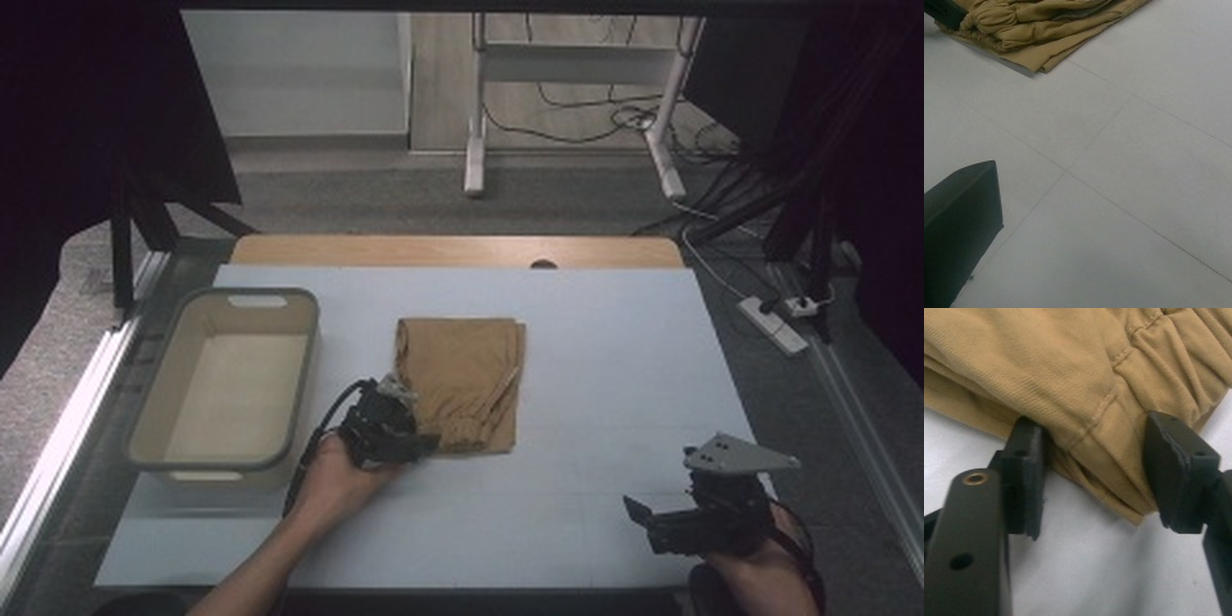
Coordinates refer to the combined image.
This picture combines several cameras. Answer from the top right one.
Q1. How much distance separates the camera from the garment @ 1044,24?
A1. Looks like 10 in.

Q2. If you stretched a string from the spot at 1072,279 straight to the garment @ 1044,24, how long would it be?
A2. roughly 9 in

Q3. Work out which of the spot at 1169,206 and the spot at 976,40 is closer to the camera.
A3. That's the spot at 1169,206.

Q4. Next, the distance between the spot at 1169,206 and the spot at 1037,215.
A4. roughly 4 in

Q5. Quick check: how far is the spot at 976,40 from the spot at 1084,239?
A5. approx 8 in

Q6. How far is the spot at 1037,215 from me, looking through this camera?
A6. 8 in or so.

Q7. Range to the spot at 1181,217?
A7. Looks like 7 in.

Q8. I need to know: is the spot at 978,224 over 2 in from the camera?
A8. Yes.

